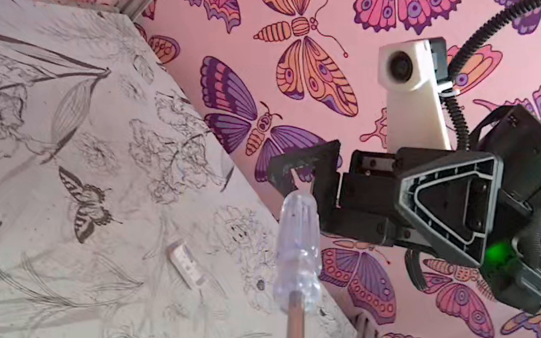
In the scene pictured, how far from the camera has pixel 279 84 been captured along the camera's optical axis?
84.5 cm

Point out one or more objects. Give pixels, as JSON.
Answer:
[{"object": "clear-handled screwdriver", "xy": [297, 253]}]

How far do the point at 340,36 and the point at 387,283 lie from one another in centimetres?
44.2

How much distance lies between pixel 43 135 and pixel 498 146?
47.2 cm

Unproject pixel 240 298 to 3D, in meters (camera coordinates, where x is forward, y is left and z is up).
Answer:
(0.620, 0.041, -0.165)

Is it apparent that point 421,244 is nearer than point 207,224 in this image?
Yes

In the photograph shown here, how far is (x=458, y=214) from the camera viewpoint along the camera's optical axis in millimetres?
265

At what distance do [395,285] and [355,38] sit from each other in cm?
43.8

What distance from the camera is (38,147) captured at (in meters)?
0.506

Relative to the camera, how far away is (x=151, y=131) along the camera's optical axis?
0.692 metres

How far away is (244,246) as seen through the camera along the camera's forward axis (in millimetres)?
703

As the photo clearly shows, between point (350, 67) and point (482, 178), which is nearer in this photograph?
point (482, 178)

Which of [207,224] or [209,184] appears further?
[209,184]

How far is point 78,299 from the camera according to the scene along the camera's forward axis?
437 millimetres

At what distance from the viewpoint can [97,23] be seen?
755 millimetres

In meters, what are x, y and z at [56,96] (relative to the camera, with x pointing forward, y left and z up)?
(0.578, 0.269, 0.086)

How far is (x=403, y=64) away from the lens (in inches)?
12.36

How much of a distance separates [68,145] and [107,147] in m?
0.057
